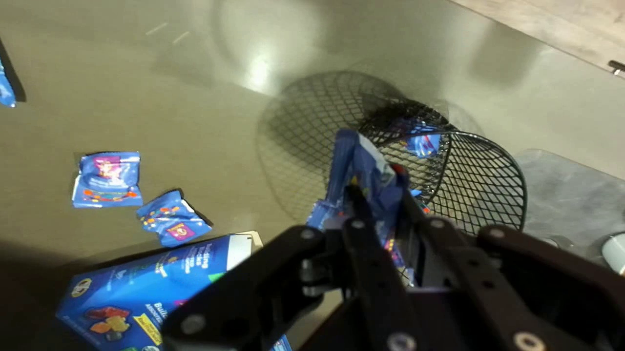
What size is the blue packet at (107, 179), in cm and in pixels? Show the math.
Physical size: about 6.5 cm
Edges: (75, 181), (137, 178)
Apparent size = sqrt((137 - 75)^2 + (181 - 178)^2) = 62 px
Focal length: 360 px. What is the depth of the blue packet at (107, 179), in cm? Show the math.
Distance from the camera = focal length * physical size / apparent size = 360 * 6.5 / 62 = 37.7 cm
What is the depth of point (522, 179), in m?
0.302
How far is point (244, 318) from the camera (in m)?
0.087
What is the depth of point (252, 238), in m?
0.456
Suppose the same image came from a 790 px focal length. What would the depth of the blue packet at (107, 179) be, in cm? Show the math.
Distance from the camera = focal length * physical size / apparent size = 790 * 6.5 / 62 = 82.8 cm
